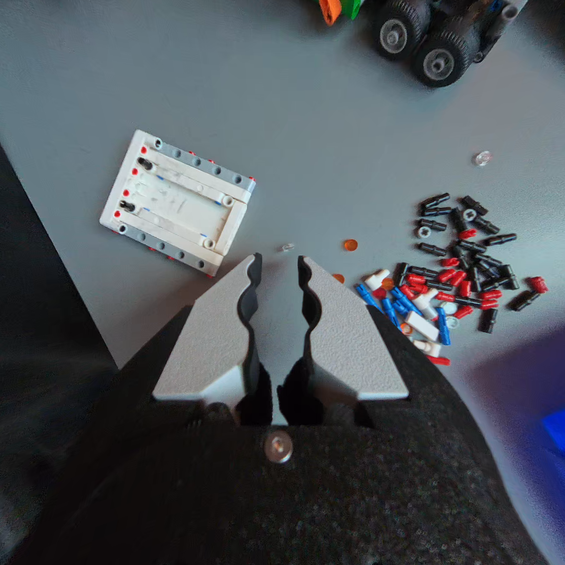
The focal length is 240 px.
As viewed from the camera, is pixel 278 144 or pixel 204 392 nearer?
pixel 204 392

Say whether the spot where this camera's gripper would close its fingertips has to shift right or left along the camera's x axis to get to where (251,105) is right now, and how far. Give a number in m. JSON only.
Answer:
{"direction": "left", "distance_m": 0.021}

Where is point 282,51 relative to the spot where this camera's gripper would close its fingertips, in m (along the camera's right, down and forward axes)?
(0.001, -0.147, 0.014)

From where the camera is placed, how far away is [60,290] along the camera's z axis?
0.184 meters

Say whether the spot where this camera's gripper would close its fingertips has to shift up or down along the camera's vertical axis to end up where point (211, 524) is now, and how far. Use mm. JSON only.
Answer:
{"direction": "down", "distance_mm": 56}

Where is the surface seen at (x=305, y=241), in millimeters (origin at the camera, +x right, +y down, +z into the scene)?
(16, -29, 166)

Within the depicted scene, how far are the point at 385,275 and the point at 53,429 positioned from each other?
29.0 centimetres

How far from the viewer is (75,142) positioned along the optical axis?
0.605 ft

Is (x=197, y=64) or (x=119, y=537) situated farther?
(x=197, y=64)

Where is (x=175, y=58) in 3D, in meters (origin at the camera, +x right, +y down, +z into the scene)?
(-0.079, -0.165, 0.175)

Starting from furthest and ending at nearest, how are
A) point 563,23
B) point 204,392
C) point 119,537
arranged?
point 563,23, point 204,392, point 119,537

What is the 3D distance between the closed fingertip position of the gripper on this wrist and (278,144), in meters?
0.084

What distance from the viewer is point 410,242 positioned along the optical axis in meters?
0.158

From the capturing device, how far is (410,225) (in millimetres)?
158

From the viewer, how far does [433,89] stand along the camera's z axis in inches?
6.13

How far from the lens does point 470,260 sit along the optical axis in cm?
15.3

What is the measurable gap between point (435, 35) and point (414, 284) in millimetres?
139

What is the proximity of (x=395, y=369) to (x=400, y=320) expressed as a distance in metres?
0.099

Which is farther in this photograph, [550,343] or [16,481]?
[16,481]

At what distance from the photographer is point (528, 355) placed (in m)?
0.149

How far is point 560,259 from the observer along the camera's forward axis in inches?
5.82

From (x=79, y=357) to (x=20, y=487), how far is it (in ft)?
0.419

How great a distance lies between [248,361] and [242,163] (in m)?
0.148

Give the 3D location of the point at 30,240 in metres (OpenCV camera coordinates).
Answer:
(-0.193, -0.032, 0.182)

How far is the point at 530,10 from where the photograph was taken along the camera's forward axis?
14.9cm

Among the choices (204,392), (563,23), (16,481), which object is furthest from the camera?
(16,481)

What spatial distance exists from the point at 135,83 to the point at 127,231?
0.370 feet
